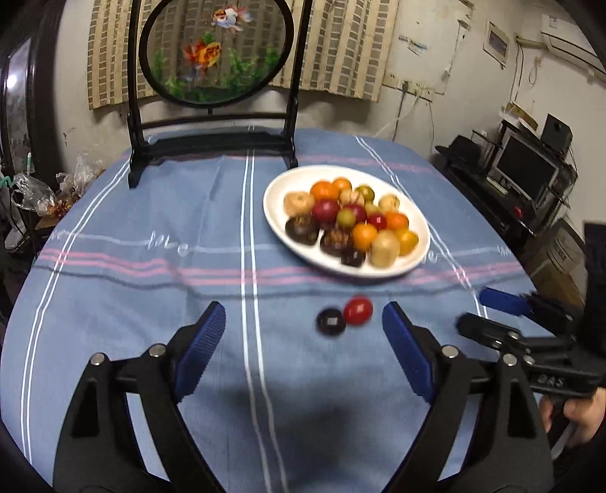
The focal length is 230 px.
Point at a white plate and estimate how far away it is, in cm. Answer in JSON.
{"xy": [299, 178], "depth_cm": 39.0}
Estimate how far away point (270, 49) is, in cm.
33.0
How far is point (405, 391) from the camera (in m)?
0.18
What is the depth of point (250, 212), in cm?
34.0
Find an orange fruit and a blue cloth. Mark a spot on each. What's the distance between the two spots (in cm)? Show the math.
Orange fruit: pixel (322, 189), depth ≈ 34.2 cm
Blue cloth: pixel (289, 408), depth ≈ 16.1 cm
Gap in the image plane ≈ 22.5 cm
Depth gap = 34.2 − 16.1 = 18.1 cm
Distance = √(gap in the image plane² + depth gap²) = √(22.5² + 18.1²) = 28.9 cm
